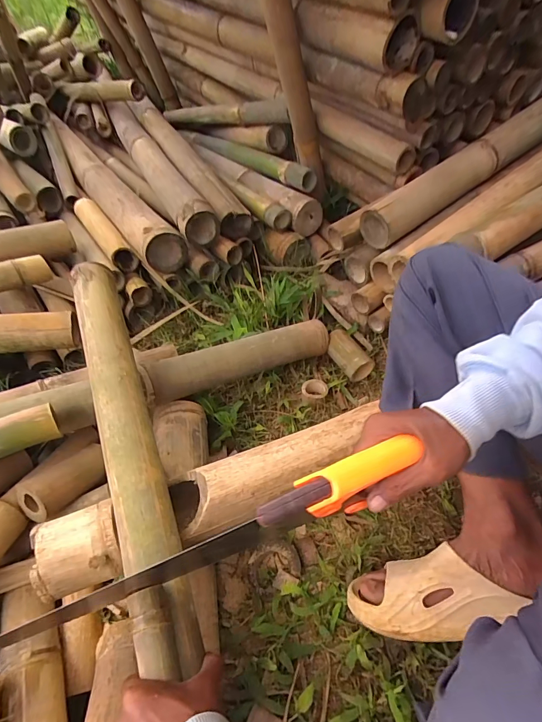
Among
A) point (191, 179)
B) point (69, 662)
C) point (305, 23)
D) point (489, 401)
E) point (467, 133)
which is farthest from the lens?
point (191, 179)

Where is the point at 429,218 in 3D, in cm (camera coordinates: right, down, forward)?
(29.8, -25.9, 74.3)

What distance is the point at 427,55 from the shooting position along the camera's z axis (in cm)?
69.9

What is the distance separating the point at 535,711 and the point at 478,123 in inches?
40.52

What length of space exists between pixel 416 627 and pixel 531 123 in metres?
0.91

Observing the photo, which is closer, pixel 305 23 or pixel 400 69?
pixel 400 69

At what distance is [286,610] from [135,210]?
0.84m

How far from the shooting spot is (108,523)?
16.93 inches

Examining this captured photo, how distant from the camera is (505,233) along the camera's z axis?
0.63 metres

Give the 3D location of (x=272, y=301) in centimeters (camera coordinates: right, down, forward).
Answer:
(0.7, -11.7, 82.5)

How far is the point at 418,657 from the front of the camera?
1.442ft

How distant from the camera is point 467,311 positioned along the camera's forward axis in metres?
0.48

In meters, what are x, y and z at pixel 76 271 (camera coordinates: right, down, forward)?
(-0.295, -0.130, 0.623)

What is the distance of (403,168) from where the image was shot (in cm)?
80.4

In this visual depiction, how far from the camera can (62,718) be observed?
0.38 metres

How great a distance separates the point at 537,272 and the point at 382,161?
0.40 metres

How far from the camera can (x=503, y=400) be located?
1.034 ft

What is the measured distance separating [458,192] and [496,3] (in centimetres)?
28.2

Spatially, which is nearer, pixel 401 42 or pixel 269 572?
pixel 269 572

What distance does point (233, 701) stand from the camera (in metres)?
0.42

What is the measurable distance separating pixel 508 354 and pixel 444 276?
195mm

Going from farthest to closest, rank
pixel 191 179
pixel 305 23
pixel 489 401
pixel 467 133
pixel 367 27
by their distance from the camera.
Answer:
pixel 191 179 → pixel 467 133 → pixel 305 23 → pixel 367 27 → pixel 489 401

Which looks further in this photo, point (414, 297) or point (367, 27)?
point (367, 27)
